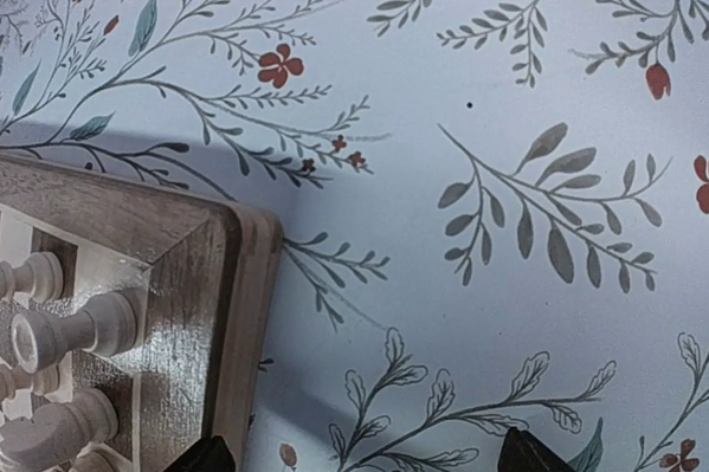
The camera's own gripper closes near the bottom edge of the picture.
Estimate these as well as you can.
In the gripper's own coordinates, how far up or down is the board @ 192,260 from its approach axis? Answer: up: 4.8 centimeters
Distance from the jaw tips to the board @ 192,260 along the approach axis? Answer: approx. 1.6 centimeters
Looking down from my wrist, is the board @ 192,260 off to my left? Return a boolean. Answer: true
